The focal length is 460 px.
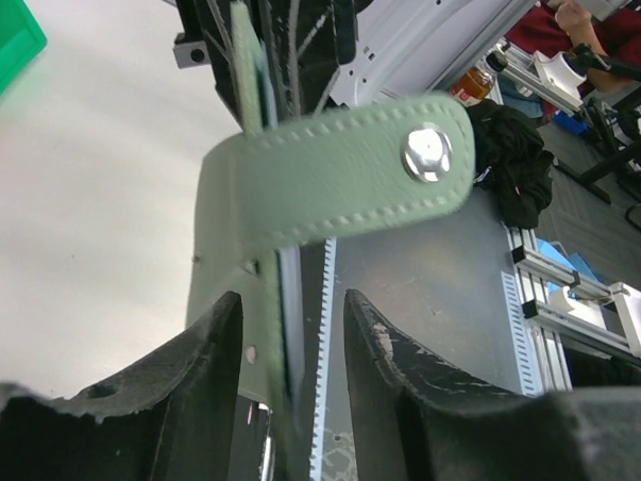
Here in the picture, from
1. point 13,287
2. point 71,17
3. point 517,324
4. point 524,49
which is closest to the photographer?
point 13,287

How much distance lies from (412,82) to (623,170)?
381.7cm

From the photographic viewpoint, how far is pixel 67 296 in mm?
431

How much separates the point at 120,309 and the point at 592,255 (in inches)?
124.20

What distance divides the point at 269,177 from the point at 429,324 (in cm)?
61.1

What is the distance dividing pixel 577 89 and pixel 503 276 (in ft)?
3.057

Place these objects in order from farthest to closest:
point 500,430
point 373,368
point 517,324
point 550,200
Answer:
1. point 550,200
2. point 517,324
3. point 373,368
4. point 500,430

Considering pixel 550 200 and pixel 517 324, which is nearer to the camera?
pixel 517 324

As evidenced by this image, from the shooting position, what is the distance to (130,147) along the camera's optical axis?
551 mm

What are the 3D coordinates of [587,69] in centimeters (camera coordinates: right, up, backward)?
(77.8, 49.9, -137.1)

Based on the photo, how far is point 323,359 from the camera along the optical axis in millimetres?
547

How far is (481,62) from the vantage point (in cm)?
88.9

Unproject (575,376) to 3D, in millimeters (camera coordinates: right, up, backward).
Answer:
(439, -234, -810)

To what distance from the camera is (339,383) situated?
54.4 centimetres

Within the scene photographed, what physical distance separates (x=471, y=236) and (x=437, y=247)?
10.2 cm

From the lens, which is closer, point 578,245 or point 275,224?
point 275,224

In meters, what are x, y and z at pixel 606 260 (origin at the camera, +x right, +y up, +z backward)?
(1.832, -0.126, -3.025)

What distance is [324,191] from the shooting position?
97 mm

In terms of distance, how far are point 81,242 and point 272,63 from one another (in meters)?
0.409

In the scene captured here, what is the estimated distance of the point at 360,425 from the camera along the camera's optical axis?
10.7 centimetres

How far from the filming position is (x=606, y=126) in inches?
158.51

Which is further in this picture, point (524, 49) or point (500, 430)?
point (524, 49)

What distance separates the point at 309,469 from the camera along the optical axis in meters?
0.474
